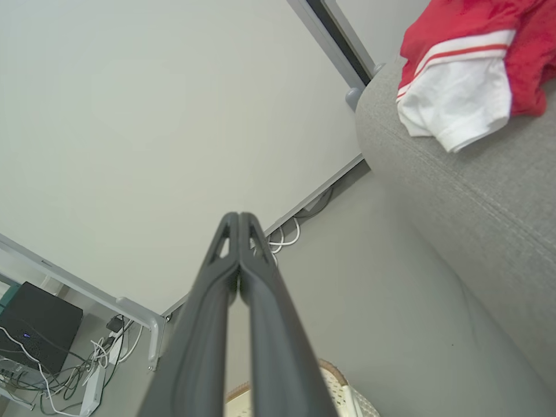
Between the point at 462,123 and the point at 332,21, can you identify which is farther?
the point at 332,21

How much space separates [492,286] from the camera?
0.798 feet

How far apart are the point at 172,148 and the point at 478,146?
62.1 cm

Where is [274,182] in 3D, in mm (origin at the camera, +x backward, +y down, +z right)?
(-790, -73, -12)

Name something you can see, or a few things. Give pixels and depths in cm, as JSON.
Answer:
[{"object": "seat", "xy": [510, 197], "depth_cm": 20.9}]

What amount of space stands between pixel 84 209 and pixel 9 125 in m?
0.27

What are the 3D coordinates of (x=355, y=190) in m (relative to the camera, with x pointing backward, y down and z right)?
(-0.845, -0.051, 0.218)

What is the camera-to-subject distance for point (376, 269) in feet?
2.13

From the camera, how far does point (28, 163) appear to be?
2.050 ft

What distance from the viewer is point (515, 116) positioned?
223 mm

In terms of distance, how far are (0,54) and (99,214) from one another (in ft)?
1.38

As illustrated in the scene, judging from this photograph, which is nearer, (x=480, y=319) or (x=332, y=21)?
(x=480, y=319)

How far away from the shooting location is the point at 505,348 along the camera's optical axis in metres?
0.43

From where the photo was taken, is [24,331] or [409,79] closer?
[409,79]

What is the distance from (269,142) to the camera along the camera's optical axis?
0.73 meters

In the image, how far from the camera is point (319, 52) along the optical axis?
643 millimetres

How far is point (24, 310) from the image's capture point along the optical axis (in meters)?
1.59

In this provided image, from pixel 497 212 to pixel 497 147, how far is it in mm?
50
